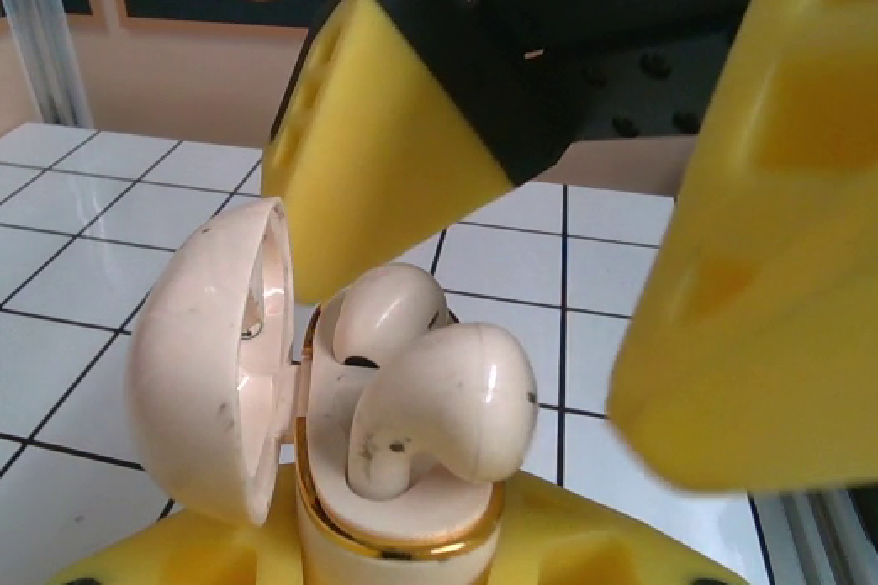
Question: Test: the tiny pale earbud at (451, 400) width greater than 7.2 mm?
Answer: Yes

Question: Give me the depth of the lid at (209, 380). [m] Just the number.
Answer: 0.06

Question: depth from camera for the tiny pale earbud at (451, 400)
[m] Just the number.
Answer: 0.06

